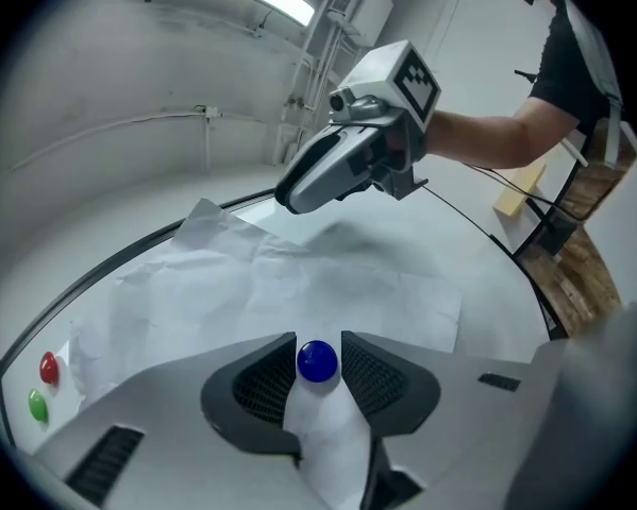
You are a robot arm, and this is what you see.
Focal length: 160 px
Which one is more in the foreground, the surface at (x=201, y=238) or the surface at (x=362, y=146)?
A. the surface at (x=362, y=146) B. the surface at (x=201, y=238)
A. the surface at (x=362, y=146)
Which one is more in the foreground, the surface at (x=261, y=328) or the surface at (x=380, y=224)?
A. the surface at (x=380, y=224) B. the surface at (x=261, y=328)
B. the surface at (x=261, y=328)
Which one is more in the foreground, the surface at (x=358, y=223) or the surface at (x=369, y=108)?
A. the surface at (x=369, y=108) B. the surface at (x=358, y=223)
A. the surface at (x=369, y=108)
What's the z-distance of the surface at (x=349, y=377) from the camera?
A. 2.0 cm B. 4.2 cm C. 8.9 cm D. 18.5 cm
C. 8.9 cm
What is the true 3D distance from the surface at (x=358, y=223) to the surface at (x=380, y=224)?
A. 4.4 cm B. 7.8 cm
A. 4.4 cm
